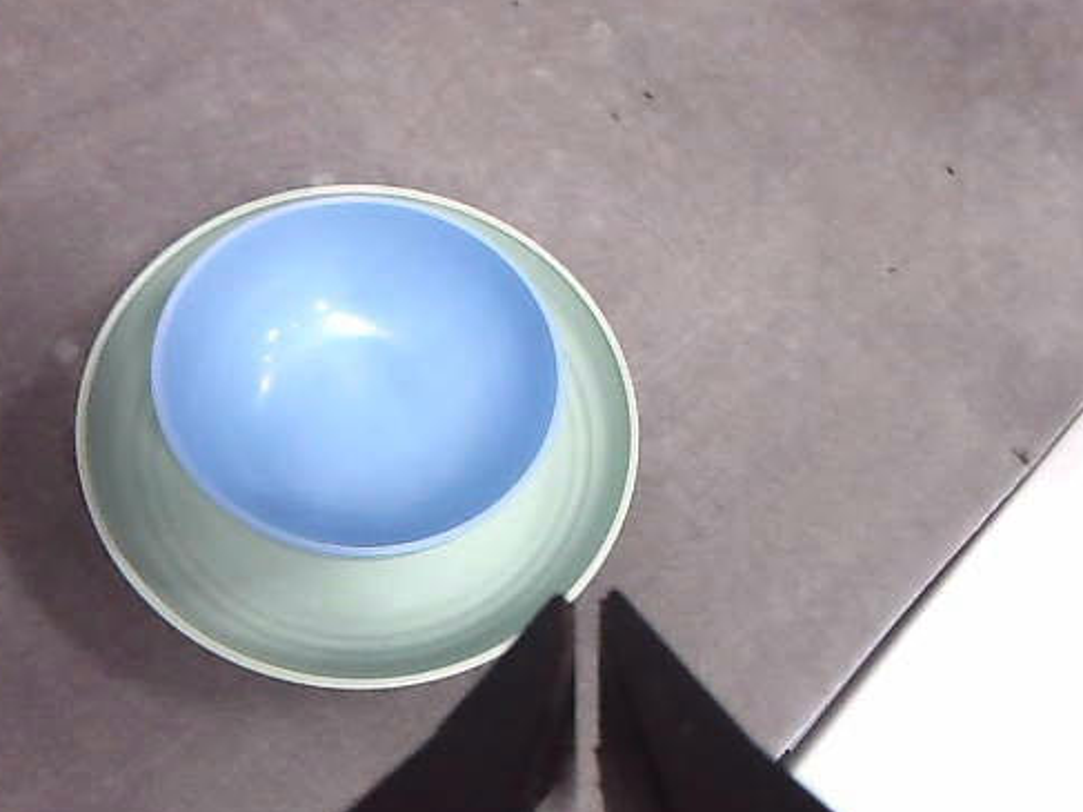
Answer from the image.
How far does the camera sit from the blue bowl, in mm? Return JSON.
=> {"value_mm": 390}
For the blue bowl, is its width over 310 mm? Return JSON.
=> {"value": false}
